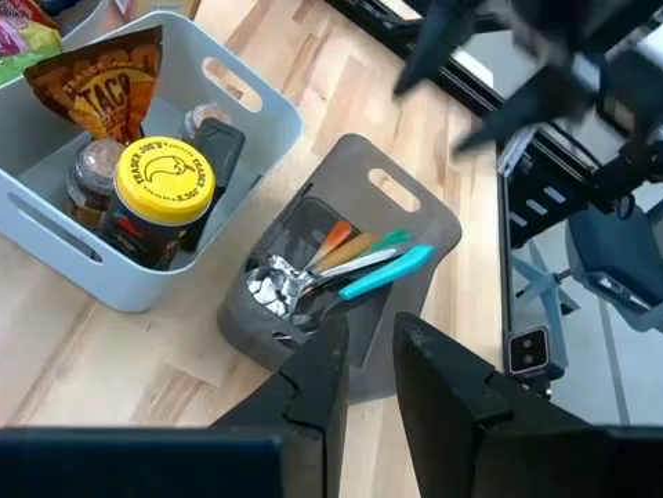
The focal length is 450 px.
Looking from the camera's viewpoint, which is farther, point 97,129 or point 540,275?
point 540,275

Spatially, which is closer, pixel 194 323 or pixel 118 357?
pixel 118 357

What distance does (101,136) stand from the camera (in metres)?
0.278

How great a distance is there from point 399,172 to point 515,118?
0.142 metres

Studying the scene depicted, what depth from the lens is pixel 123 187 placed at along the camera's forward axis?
0.215 metres

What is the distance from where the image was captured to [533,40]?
254 mm

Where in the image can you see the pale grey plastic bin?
(3, 172)

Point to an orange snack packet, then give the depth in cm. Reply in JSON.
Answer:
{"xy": [97, 94], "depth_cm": 26.6}

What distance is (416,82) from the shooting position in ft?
0.926

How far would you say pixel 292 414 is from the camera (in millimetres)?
60

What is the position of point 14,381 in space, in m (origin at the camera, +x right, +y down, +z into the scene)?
(-0.173, 0.072, 0.240)

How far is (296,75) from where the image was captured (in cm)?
51.4

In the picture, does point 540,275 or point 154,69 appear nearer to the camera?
point 154,69

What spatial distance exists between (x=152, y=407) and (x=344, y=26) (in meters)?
0.558

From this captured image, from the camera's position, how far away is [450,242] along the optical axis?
1.293 feet

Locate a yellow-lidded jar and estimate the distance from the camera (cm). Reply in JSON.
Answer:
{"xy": [163, 176], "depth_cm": 22.6}

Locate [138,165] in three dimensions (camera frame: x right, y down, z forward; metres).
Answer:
(-0.095, -0.041, 0.221)

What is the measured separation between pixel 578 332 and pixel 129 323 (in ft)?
7.390

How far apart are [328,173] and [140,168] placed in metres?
0.199

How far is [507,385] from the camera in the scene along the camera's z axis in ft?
0.226
